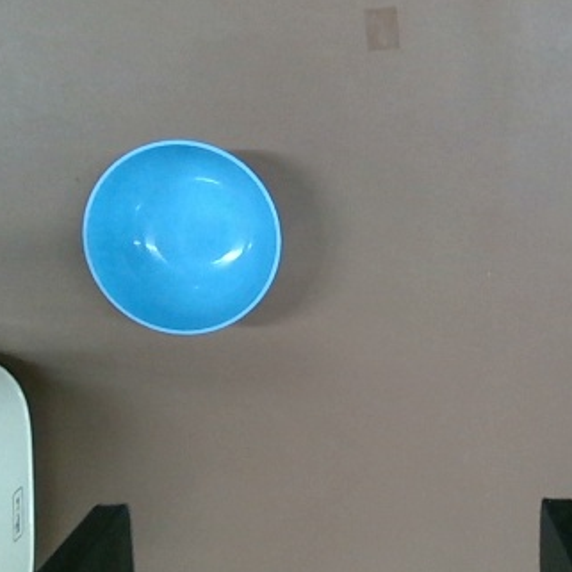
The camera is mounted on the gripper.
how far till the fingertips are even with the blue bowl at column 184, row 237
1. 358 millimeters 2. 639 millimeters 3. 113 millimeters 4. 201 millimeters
1
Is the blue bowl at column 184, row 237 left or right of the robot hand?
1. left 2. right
1
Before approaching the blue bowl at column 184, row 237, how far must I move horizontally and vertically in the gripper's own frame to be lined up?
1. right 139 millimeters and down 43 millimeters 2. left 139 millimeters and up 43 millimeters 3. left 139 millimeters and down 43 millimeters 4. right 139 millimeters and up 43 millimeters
2
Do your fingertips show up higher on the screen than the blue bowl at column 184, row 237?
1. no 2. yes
1
